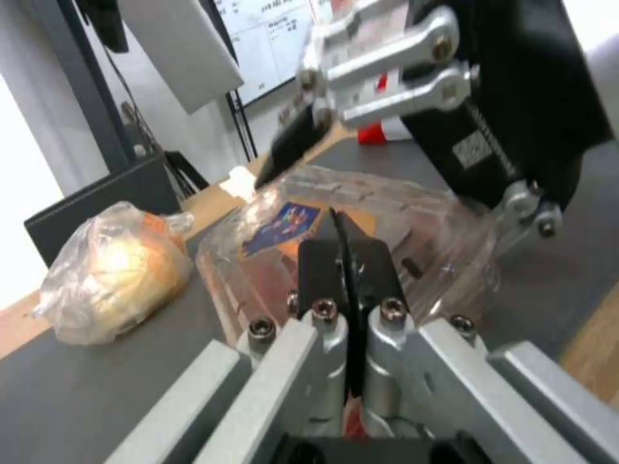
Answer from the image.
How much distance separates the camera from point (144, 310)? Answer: Roughly 0.269 metres
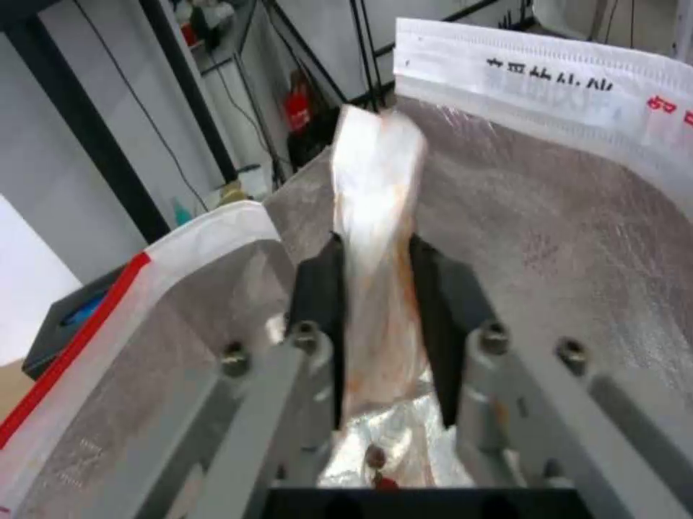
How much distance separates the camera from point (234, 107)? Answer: Roughly 1.717 metres
